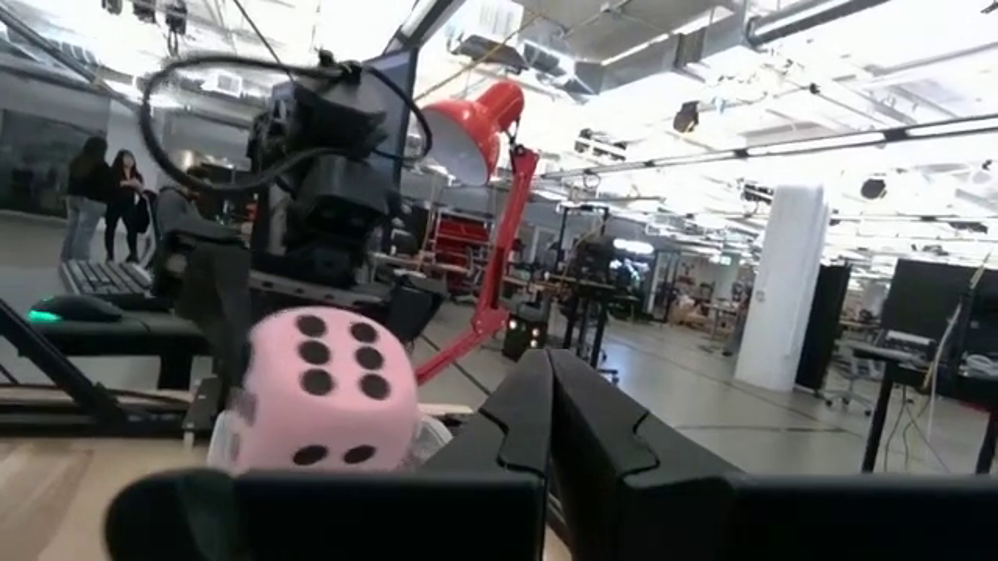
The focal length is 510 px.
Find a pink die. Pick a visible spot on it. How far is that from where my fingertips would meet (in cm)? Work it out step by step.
Where the fingertips would meet: at (549, 368), depth ≈ 10.9 cm
Pink die: at (323, 404), depth ≈ 23.8 cm
Ahead = object depth − fingertip depth = 23.8 − 10.9 = 12.9 cm
Right of the fingertips ≈ -9.4 cm
Down from the fingertips ≈ 3.9 cm
Total distance = √(ahead² + right² + down²) = √(12.9² + (-9.4)² + 3.9²) = 16.4 cm
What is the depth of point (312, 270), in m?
0.335
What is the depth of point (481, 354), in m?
5.110
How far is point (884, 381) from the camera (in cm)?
296.8
